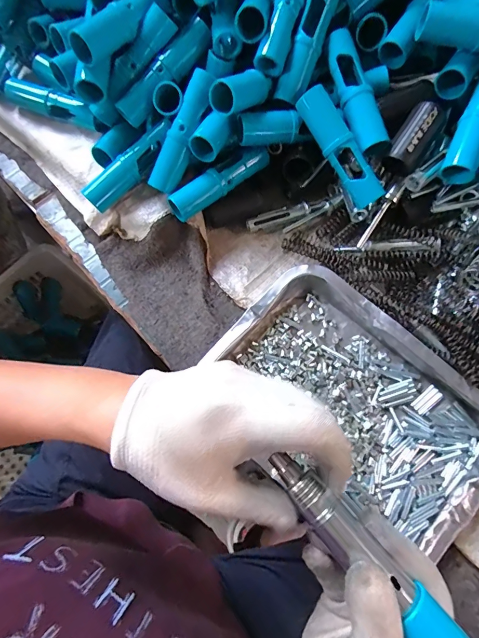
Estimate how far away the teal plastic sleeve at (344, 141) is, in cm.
36.2
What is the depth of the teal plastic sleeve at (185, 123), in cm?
38.0
